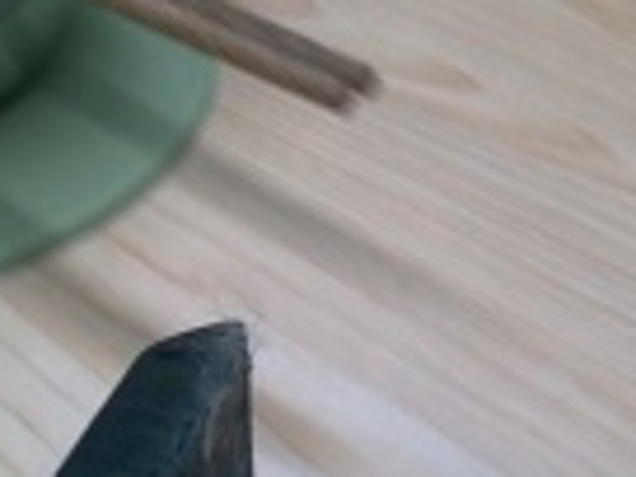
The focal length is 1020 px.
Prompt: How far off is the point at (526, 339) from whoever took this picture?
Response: I'd estimate 19.9 centimetres.

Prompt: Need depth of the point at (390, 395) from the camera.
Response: Estimated at 18.8 centimetres.

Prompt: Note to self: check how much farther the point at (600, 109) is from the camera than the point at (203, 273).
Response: 5.1 centimetres farther.

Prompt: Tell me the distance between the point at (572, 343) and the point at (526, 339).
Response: Estimated: 0.9 centimetres.

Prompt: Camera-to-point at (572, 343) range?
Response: The camera is 19.8 centimetres from the point at (572, 343).

